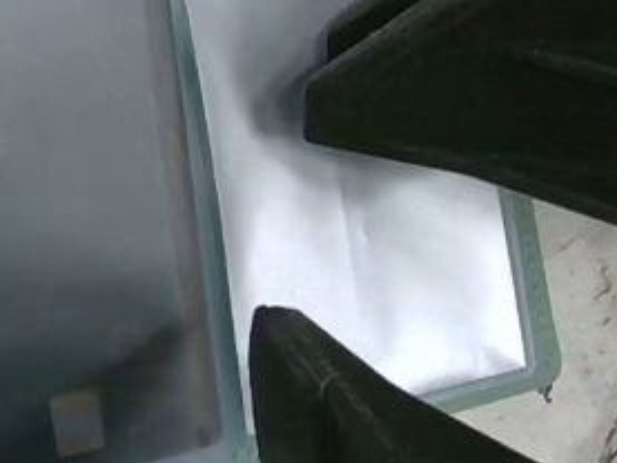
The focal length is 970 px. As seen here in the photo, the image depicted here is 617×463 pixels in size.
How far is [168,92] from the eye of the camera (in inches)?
6.91

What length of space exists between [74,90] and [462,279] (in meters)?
0.092

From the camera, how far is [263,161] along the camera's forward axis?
0.186 meters

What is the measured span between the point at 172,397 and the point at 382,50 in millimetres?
75

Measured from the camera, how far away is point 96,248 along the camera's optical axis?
0.171m

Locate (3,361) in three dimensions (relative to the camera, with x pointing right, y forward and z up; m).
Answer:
(-0.054, 0.164, -0.023)

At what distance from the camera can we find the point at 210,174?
0.595 ft

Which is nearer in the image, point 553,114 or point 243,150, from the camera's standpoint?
point 553,114

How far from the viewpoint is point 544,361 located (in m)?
0.224

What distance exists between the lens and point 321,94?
16.4 cm

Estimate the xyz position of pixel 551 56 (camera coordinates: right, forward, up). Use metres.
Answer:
(0.034, 0.146, 0.025)

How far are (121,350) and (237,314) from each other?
0.024m

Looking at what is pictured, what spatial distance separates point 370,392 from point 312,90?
7.1 cm

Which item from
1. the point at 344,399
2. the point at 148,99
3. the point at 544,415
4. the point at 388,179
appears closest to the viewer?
the point at 344,399

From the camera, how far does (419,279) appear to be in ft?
0.677

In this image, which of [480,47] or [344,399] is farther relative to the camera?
[480,47]

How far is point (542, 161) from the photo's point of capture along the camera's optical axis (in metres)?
0.161

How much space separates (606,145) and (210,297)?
7.3 cm

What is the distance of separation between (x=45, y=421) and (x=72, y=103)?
5.7 cm

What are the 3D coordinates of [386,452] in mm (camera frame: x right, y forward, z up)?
(7, 91, -20)

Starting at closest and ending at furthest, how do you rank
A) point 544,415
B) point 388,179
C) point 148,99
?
point 148,99
point 388,179
point 544,415

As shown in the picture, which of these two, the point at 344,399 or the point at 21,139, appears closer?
the point at 344,399

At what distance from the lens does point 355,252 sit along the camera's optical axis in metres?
0.198
